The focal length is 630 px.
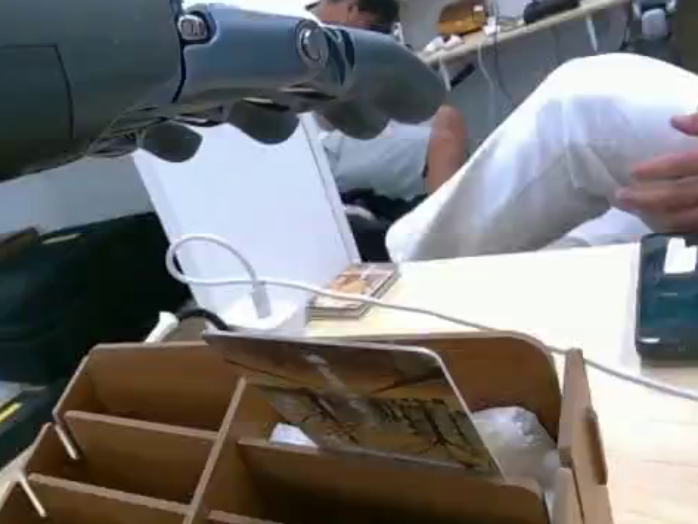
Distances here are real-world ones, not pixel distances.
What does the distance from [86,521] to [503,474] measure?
0.162 m

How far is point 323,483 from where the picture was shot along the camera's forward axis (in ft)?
0.632

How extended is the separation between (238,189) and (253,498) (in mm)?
329

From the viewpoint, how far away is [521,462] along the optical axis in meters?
0.170

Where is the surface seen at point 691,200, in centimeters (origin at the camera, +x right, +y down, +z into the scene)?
(24.0, -4.3, 47.8)

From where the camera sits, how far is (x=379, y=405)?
0.144 metres

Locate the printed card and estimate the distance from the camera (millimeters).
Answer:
(362,399), 145 millimeters

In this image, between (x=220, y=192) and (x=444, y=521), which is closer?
(x=444, y=521)

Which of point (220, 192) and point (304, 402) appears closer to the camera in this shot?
point (304, 402)

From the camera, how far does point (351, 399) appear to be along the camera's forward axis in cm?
14.7

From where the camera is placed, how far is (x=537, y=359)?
0.589 ft

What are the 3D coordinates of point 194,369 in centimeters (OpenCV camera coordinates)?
(-6.2, 4.3, 24.7)

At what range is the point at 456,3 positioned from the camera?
8.832 feet

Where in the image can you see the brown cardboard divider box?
(332,518)

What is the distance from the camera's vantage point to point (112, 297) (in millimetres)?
620

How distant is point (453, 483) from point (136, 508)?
0.363 feet

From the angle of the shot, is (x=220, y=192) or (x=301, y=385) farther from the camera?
(x=220, y=192)

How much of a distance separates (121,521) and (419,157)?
76.74 inches

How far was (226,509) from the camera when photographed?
197 mm
